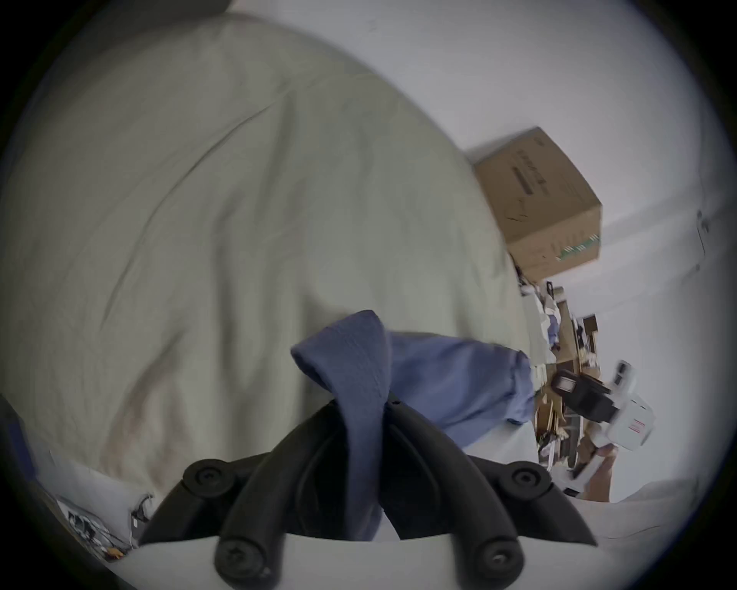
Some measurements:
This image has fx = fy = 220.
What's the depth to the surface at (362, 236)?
241 mm
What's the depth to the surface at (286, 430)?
133 mm
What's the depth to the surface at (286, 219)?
185 mm
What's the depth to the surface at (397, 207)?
308 mm
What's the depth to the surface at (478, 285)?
422 mm
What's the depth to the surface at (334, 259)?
207 mm
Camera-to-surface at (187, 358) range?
108 mm
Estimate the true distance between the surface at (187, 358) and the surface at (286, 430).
86 mm
